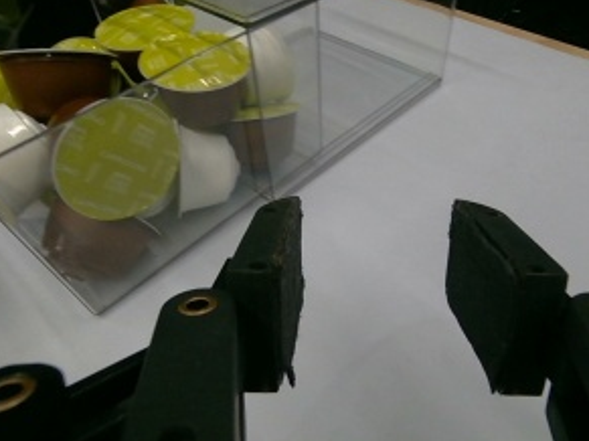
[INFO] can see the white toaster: No
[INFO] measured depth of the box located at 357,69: 26.4 centimeters
